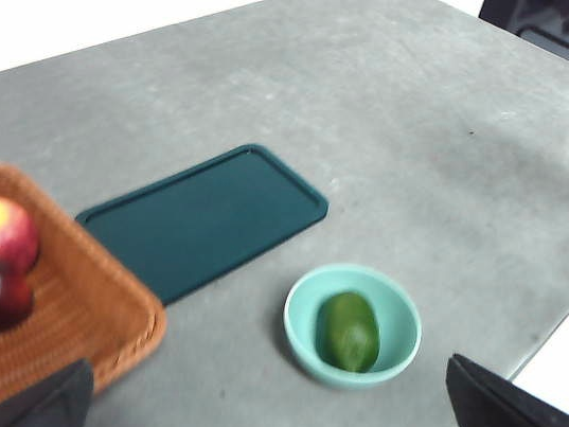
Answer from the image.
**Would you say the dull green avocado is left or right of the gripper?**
right

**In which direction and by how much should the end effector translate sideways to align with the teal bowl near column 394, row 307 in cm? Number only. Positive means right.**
+11.6

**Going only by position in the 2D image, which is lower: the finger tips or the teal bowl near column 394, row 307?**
the finger tips

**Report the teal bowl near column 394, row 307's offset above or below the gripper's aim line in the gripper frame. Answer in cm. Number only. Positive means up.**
-13.7

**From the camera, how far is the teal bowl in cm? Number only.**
45.8

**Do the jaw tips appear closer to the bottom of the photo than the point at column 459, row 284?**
yes

